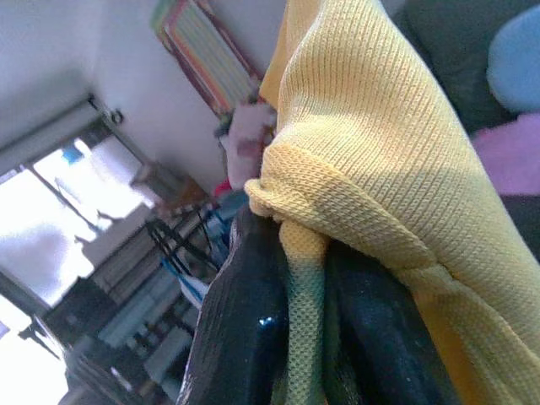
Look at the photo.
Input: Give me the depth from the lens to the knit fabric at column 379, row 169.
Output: About 7 centimeters from the camera.
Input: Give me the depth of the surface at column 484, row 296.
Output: About 6 centimeters from the camera.
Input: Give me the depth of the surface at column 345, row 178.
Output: About 6 centimeters from the camera.
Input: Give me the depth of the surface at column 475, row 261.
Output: About 6 centimeters from the camera.
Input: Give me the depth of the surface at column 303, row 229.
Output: About 7 centimeters from the camera.
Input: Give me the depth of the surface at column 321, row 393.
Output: About 6 centimeters from the camera.
